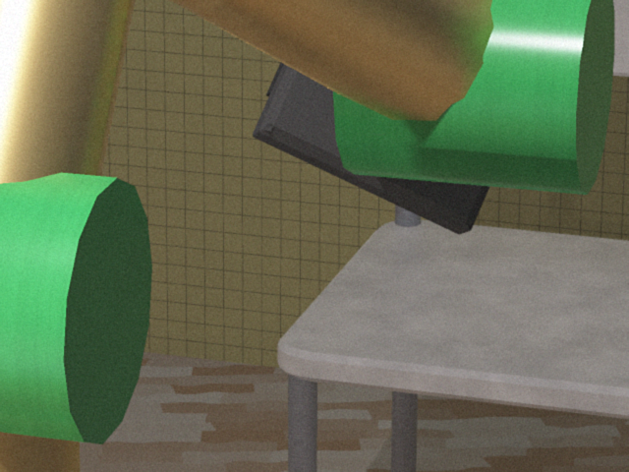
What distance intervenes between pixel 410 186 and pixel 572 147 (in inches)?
7.07

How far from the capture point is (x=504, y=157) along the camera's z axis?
103.0 cm

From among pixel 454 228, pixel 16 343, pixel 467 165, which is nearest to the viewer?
pixel 16 343

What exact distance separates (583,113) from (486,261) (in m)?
1.864

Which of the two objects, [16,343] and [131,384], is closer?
[16,343]

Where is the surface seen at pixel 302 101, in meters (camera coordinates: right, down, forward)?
(-0.005, -0.056, 1.183)

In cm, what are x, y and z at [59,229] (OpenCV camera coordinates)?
(-7.6, -0.2, 84.2)

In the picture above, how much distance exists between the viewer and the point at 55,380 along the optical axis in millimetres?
839

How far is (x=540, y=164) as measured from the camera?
1.029 meters

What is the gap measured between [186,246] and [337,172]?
2.649m

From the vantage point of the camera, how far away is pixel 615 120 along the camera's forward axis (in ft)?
11.819

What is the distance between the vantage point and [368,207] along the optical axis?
147.28 inches

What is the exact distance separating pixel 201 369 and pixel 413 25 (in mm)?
2870

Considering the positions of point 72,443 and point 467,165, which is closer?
point 72,443

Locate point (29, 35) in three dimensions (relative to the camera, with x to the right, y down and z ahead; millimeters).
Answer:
(-88, -62, 875)

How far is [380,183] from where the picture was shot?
3.903 feet

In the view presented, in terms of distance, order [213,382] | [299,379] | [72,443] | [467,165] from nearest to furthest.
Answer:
[72,443], [467,165], [299,379], [213,382]

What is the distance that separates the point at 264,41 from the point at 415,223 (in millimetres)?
2011

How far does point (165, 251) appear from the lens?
3.849 meters

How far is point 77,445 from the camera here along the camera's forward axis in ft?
2.942

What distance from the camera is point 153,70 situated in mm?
3770

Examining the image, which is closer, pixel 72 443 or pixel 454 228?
pixel 72 443

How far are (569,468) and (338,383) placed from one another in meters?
0.954
